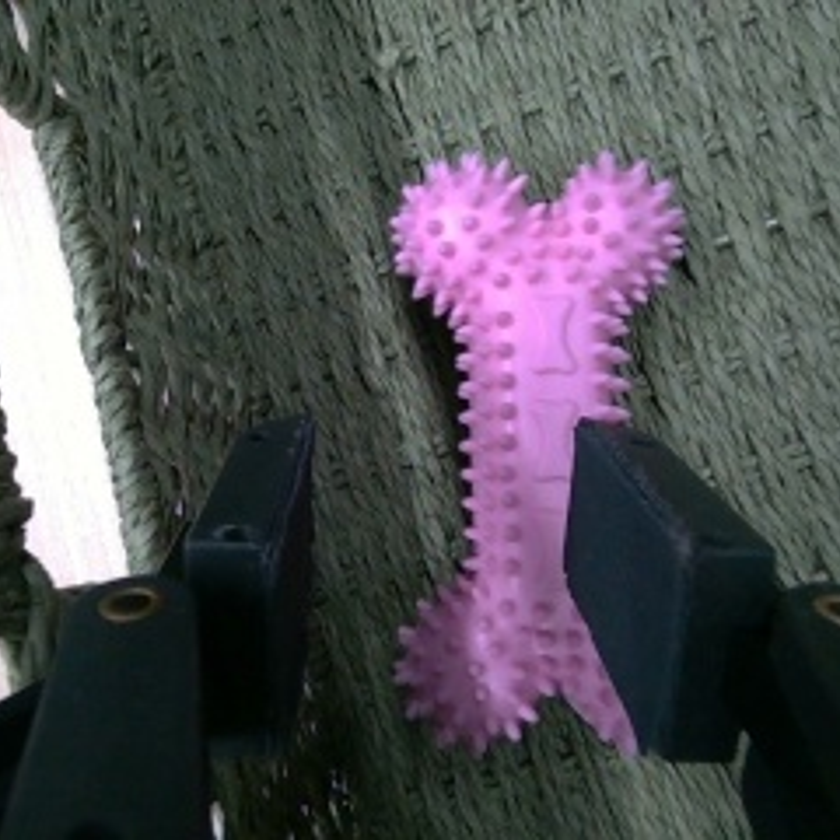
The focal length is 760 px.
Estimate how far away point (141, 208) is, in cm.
16.0
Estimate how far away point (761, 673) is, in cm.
6.6
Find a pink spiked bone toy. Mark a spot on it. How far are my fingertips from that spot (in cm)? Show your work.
Where the fingertips would meet: pixel (426, 464), depth ≈ 11.2 cm
Pink spiked bone toy: pixel (540, 271), depth ≈ 15.3 cm
Ahead = object depth − fingertip depth = 15.3 − 11.2 = 4.1 cm
Right of the fingertips ≈ 2.6 cm
Down from the fingertips ≈ -3.6 cm
Distance = √(ahead² + right² + down²) = √(4.1² + 2.6² + (-3.6)²) = 6.0 cm
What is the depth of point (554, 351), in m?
0.148
